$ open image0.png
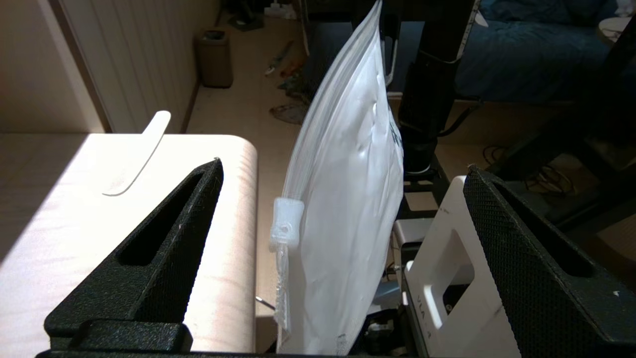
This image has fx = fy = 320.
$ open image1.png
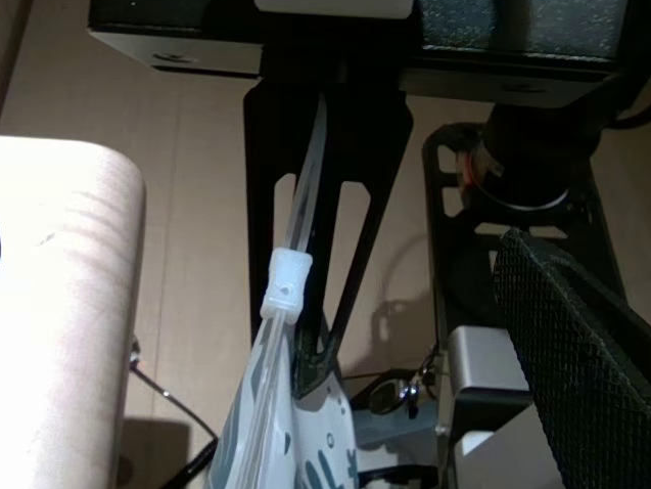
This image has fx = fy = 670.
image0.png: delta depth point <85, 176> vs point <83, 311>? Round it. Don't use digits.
thirty centimetres
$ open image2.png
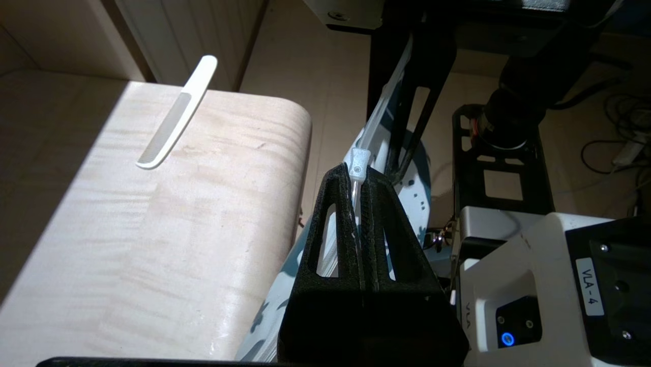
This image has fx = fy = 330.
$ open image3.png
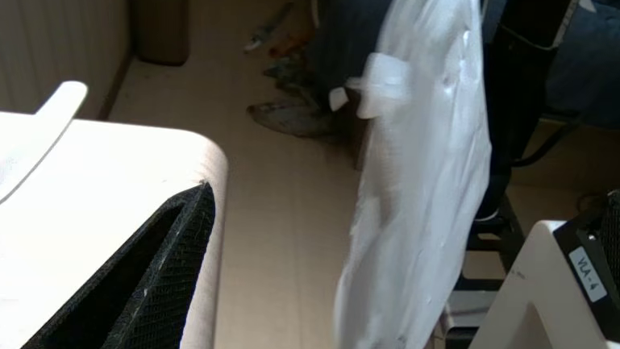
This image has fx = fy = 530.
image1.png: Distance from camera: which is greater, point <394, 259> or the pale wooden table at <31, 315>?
point <394, 259>
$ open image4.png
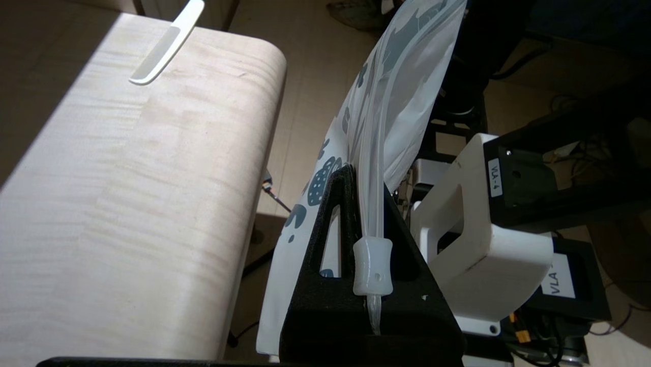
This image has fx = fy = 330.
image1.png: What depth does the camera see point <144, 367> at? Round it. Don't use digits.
one hundred ten centimetres
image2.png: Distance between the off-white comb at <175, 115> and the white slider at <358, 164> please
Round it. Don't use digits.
thirty-one centimetres
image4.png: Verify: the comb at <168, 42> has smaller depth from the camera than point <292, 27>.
yes
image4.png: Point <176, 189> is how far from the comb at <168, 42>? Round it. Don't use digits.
twenty-one centimetres
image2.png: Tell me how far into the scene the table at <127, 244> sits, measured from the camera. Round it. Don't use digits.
twenty-nine centimetres
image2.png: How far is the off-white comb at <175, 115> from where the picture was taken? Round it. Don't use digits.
thirty-six centimetres
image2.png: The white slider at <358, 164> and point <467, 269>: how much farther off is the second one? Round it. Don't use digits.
thirty-six centimetres
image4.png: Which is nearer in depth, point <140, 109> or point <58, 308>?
point <58, 308>
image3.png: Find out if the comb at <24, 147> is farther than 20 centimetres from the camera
yes
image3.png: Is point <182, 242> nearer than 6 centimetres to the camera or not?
no
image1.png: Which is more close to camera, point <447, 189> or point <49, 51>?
point <447, 189>
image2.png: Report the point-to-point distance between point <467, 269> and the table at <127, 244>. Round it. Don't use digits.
forty-three centimetres
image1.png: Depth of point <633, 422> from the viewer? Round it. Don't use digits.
nine centimetres
